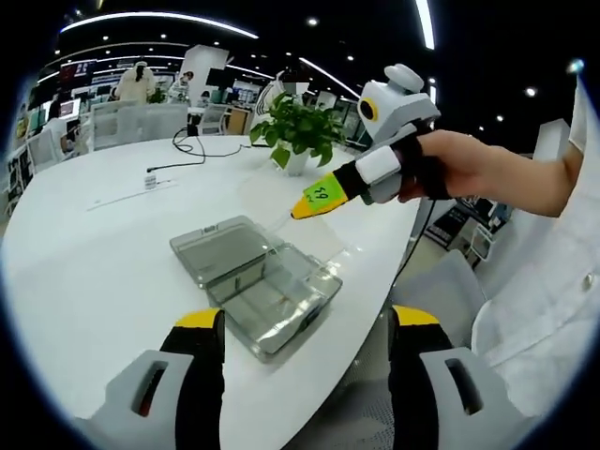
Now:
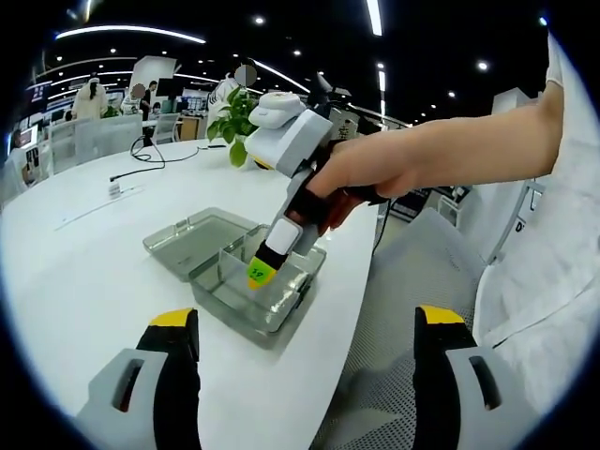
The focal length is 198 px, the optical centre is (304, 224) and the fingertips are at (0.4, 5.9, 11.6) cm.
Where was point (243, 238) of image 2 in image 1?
[265, 255]
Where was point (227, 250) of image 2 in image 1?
[249, 264]
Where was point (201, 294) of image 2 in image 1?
[214, 304]
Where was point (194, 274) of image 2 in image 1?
[213, 283]
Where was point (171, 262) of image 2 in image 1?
[193, 267]
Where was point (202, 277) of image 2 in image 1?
[217, 288]
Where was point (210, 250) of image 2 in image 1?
[233, 262]
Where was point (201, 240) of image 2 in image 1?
[226, 248]
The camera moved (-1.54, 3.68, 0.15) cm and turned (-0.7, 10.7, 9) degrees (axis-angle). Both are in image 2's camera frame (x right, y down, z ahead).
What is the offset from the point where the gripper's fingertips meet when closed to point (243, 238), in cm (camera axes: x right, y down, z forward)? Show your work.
Match in image 1: (265, 255)
Lens distortion: small
Corrected for the turn = (265, 255) rotated by (0.7, -10.7, -9) degrees = (231, 263)
Parallax in y = 263 - 238 = 25 px
Pixels from centre = 263 - 224 = 39 px
Depth = (focal length * move down - pixels from centre * move ahead) / parallax = (198 * 3.68 - 39 * 0.15) / 25 = (728.64 - 5.85) / 25 = 722.79 / 25 = 28.9 cm
Right of the camera ≈ -9.3 cm
Down from the camera ≈ 2.2 cm
From the fingertips = (right, down, depth) - fingertips = (-9.3, 2.2, 28.9) - (0.4, 5.9, 11.6) = (-9.7, -3.7, 17.3) cm
Would the fingertips close on that exact spot? no
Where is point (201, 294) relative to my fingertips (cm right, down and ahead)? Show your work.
Match in image 1: (214, 304)
Lens distortion: too large to triangulate
Estimated depth ≈ 18.5 cm
Right of the camera ≈ -11.3 cm
Down from the camera ≈ 7.7 cm
From the fingertips = (right, down, depth) - fingertips = (-11.3, 7.7, 18.5) - (0.4, 5.9, 11.6) = (-11.7, 1.8, 6.9) cm
Would the fingertips close on that exact spot? no
